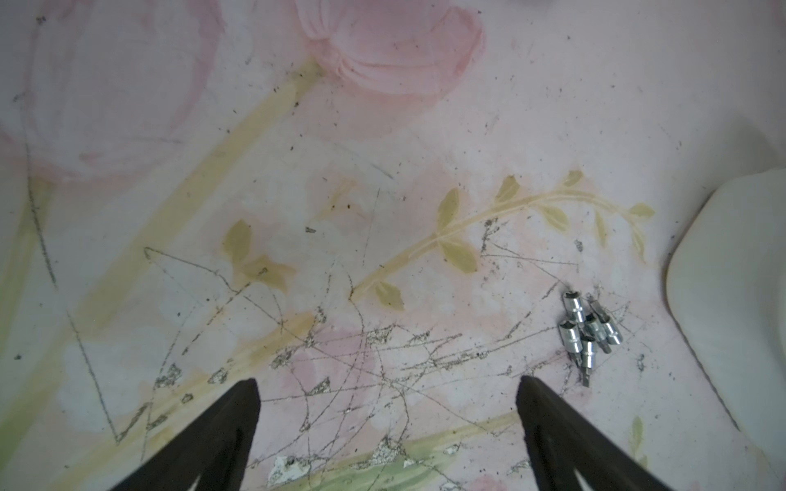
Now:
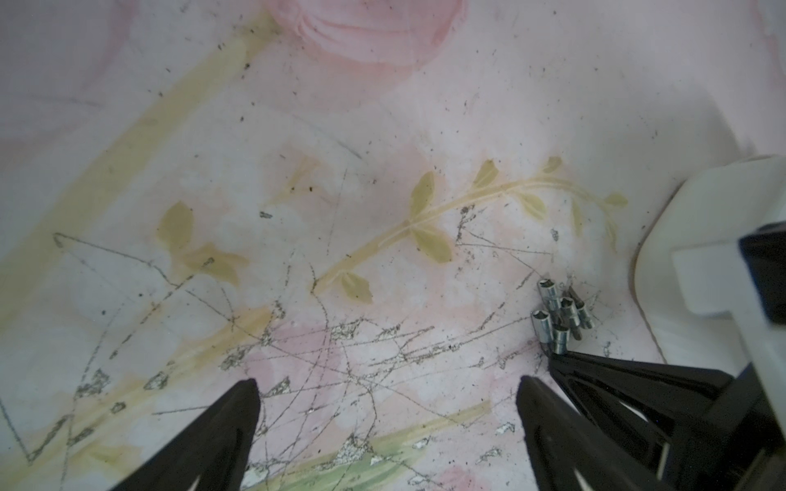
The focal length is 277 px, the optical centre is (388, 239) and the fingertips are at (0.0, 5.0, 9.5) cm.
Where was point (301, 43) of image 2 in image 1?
[340, 82]
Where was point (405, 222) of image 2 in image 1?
[433, 235]
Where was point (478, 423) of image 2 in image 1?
[508, 432]
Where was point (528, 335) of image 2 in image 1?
[556, 345]
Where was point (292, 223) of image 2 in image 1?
[333, 237]
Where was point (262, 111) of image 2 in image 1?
[308, 141]
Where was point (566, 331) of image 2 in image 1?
[594, 342]
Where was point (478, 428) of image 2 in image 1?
[508, 437]
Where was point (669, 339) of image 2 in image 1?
[710, 353]
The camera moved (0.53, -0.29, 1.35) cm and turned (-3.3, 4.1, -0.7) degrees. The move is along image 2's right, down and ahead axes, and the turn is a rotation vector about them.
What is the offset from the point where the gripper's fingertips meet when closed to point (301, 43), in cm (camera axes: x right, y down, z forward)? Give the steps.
Same point in image 1: (340, 82)
Lens distortion: small
Corrected for the turn = (340, 82) rotated by (3.3, -4.1, 0.7) degrees = (319, 57)
Disparity in x = 319 - 301 = 18 px
Pixels from centre = 319 - 388 = -69 px
Depth = (focal length · move right - pixels from centre · move ahead) / disparity = (277 · 0.53 - (-69) · 1.35) / 18 = (146.81 - (-93.15)) / 18 = 239.96 / 18 = 13.3 cm
Right of the camera ≈ -4.2 cm
Down from the camera ≈ -8.9 cm
From the fingertips = (right, down, depth) - fingertips = (-4.2, -8.9, 13.3) - (0.0, 5.0, 9.5) = (-4.2, -13.9, 3.8) cm
Would the fingertips close on that exact spot? no
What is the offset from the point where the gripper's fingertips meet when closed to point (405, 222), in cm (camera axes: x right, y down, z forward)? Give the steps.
Same point in image 1: (433, 235)
Lens distortion: small
Corrected for the turn = (433, 235) rotated by (3.3, -4.1, 0.7) degrees = (413, 220)
Disparity in x = 413 - 405 = 8 px, too small to triangulate
Estimated depth ≈ 15.0 cm
Right of the camera = (x - centre x) · depth / focal length = (405 - 388) · 15.0 / 277 = 0.9 cm
Down from the camera = (y - centre y) · depth / focal length = (222 - 239) · 15.0 / 277 = -0.9 cm
From the fingertips = (right, down, depth) - fingertips = (0.9, -0.9, 15.0) - (0.0, 5.0, 9.5) = (0.9, -5.9, 5.5) cm
Would the fingertips close on that exact spot? no
